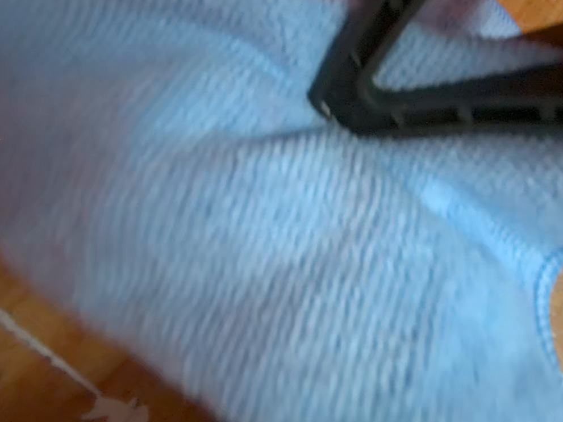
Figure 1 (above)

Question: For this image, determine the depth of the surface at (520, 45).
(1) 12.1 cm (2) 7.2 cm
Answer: 2

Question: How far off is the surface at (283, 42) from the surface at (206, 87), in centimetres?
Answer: 1.9 cm

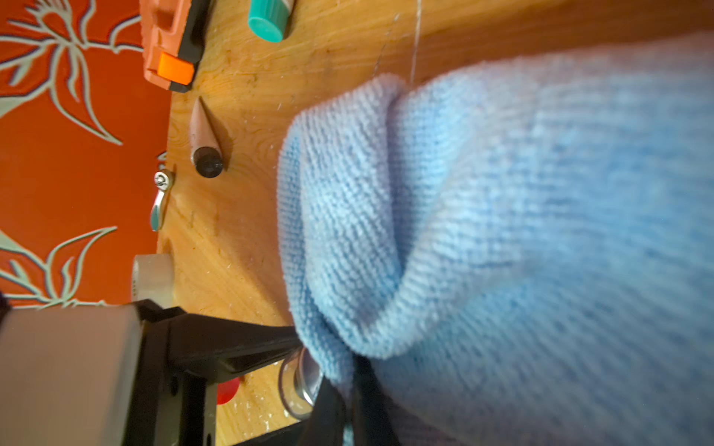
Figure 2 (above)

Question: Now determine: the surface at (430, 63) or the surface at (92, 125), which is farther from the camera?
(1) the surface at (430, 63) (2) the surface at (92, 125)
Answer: 2

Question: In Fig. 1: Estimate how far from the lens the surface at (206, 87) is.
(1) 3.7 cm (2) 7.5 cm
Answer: 2

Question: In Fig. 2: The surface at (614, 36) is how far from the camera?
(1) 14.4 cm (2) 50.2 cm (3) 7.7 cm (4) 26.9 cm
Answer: 3

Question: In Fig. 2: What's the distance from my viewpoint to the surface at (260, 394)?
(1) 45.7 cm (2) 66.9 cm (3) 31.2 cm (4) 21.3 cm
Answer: 4

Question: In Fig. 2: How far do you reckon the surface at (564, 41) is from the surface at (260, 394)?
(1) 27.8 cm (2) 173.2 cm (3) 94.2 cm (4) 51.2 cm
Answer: 1

